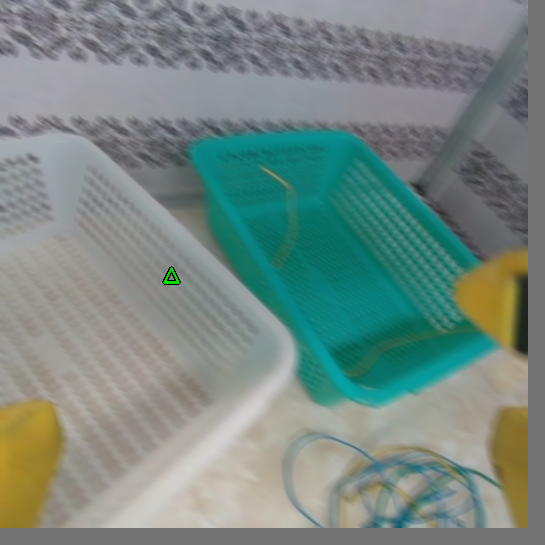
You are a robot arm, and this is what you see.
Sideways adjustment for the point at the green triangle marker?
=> left 101mm
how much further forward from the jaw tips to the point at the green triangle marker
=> 298mm
